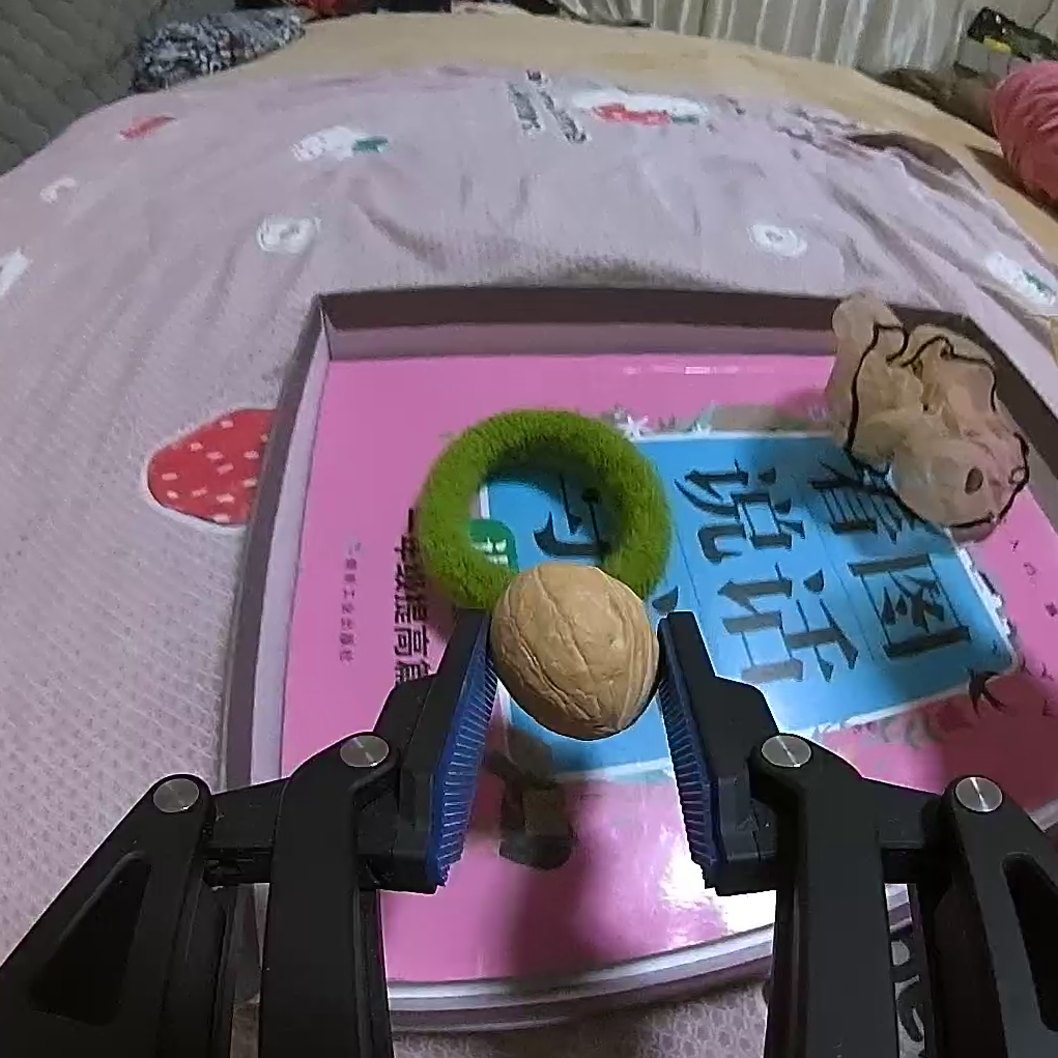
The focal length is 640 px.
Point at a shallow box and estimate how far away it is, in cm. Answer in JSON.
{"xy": [283, 418], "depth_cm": 18.2}
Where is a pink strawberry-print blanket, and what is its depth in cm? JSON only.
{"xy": [76, 335], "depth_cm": 22.6}
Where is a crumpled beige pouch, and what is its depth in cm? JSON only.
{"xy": [915, 418], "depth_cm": 19.7}
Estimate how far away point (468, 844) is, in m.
0.129
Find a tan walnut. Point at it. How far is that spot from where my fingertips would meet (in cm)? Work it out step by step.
Where the fingertips would meet: pixel (581, 630), depth ≈ 13.1 cm
Tan walnut: pixel (575, 651), depth ≈ 10.1 cm
Forward = object depth − fingertip depth = 10.1 − 13.1 = -3.0 cm
Right of the fingertips ≈ -0.1 cm
Down from the fingertips ≈ -0.4 cm
Straight-line distance = √(forward² + right² + down²) = √((-3.0)² + (-0.1)² + (-0.4)²) = 3.0 cm
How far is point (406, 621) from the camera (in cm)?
16.8
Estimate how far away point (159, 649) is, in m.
0.146
